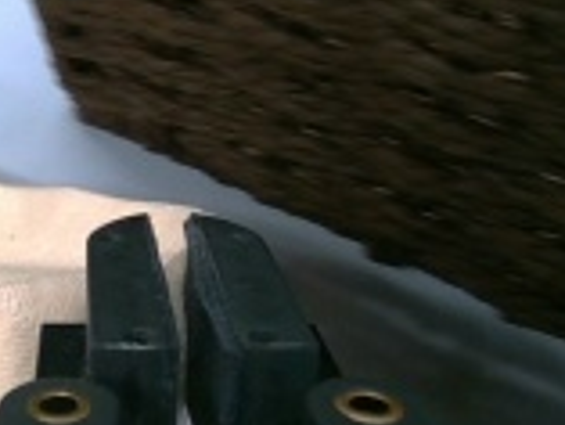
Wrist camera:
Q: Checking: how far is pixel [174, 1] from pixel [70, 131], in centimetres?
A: 5.7 cm
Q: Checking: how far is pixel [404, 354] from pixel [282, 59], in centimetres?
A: 6.2 cm
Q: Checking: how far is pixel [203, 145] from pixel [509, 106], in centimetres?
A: 6.6 cm
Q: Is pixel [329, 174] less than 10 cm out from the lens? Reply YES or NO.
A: NO
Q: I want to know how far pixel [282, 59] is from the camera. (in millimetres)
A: 142 mm
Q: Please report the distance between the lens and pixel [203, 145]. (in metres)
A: 0.170 m
